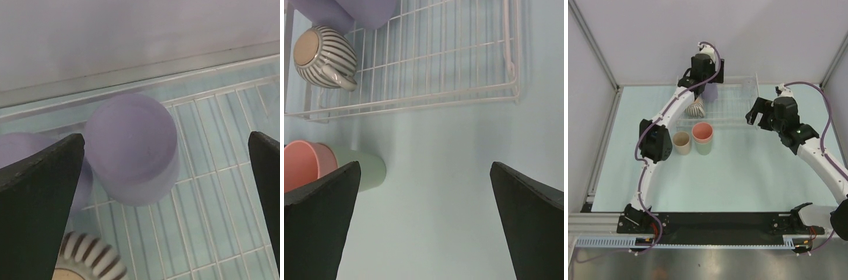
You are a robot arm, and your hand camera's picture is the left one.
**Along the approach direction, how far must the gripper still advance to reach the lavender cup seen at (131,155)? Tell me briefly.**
The axial distance from the jaws to the lavender cup seen at (131,155) is 0.9 cm.

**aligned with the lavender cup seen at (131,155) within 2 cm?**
No

